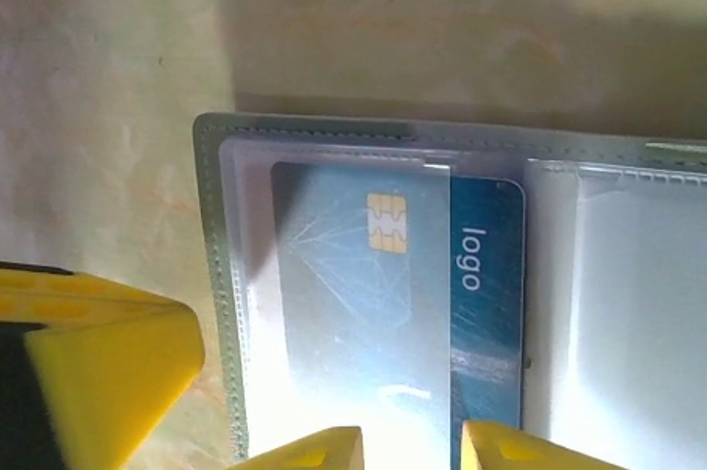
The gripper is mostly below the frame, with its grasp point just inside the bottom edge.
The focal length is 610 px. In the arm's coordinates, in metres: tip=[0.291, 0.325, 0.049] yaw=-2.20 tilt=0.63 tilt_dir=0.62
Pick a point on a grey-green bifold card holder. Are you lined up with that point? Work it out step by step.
Grey-green bifold card holder: at (703, 330)
Spot straight below the gripper: (485, 386)
Gap right in the image: about 0.035 m
Gap up in the image: about 0.019 m
Image right, in the arm's axes = (cos(yaw), sin(yaw)) = (cos(-2.20), sin(-2.20)) = (-0.589, -0.808)
Image up, in the arm's axes = (-sin(yaw), cos(yaw)) = (0.808, -0.589)
Move = gap right * image right + gap up * image up = 0.035 * (-0.589, -0.808) + 0.019 * (0.808, -0.589) = (-0.005, -0.039) m
Target = tip + move = (0.291, 0.325) + (-0.005, -0.039) = (0.286, 0.286) m
Length of the move = sqrt((-0.005)^2 + (-0.039)^2) = 0.039 m
Lined up (within 0.02 m)? 0.039 >= 0.02, so no
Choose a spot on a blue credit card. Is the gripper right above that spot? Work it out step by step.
Blue credit card: at (402, 265)
Spot straight below the gripper: (485, 386)
Gap right in the image: about -0.017 m
Gap up in the image: about 0.021 m
Image right, in the arm's axes = (cos(yaw), sin(yaw)) = (cos(-2.20), sin(-2.20)) = (-0.589, -0.808)
Image up, in the arm's axes = (-sin(yaw), cos(yaw)) = (0.808, -0.589)
Move = gap right * image right + gap up * image up = -0.017 * (-0.589, -0.808) + 0.021 * (0.808, -0.589) = (0.027, 0.001) m
Target = tip + move = (0.291, 0.325) + (0.027, 0.001) = (0.318, 0.326) m
Length of the move = sqrt(0.027^2 + 0.001^2) = 0.027 m
Lined up (within 0.02 m)? 0.027 >= 0.02, so no
